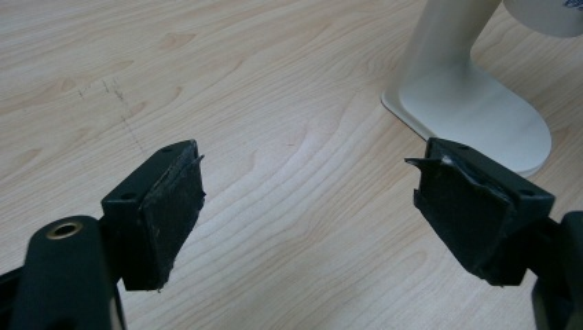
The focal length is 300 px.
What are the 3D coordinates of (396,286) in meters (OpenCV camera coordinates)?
(0.066, 0.077, 0.188)

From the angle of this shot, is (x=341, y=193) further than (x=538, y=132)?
No

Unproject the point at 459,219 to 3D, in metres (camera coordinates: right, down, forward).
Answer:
(0.049, 0.016, 0.087)

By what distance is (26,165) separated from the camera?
0.218 meters

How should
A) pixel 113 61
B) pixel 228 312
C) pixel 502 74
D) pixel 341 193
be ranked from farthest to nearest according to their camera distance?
pixel 502 74
pixel 113 61
pixel 341 193
pixel 228 312

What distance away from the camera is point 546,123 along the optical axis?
270 millimetres

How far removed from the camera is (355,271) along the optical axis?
192mm

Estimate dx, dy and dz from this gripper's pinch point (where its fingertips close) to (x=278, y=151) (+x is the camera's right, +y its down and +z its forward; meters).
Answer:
(-0.015, -0.006, 0.129)

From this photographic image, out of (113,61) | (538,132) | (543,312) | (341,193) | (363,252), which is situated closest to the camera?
(543,312)

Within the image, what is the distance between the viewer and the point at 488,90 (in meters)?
0.272

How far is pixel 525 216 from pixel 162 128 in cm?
23.9

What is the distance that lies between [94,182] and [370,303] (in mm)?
206

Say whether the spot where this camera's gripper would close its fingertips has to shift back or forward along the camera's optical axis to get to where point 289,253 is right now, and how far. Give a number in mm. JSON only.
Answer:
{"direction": "forward", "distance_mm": 87}

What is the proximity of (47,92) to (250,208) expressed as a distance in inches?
8.23

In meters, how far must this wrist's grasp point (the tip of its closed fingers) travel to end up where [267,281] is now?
0.111

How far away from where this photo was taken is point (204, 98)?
0.262 metres

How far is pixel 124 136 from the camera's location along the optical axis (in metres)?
0.236

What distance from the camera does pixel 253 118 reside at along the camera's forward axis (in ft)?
0.831

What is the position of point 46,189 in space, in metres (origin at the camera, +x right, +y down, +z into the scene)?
(-0.174, 0.017, 0.209)

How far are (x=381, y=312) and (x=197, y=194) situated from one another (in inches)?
5.52

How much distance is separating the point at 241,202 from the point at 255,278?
5.3 cm

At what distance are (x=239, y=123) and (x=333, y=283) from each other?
0.474 ft

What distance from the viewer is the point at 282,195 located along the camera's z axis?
217 mm

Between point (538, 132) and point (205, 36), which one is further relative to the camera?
point (205, 36)

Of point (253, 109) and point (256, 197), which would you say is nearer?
point (256, 197)

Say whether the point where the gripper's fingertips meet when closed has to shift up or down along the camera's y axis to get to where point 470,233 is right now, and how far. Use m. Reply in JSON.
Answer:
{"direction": "down", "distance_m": 0.024}

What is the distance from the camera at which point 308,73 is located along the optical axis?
286 millimetres
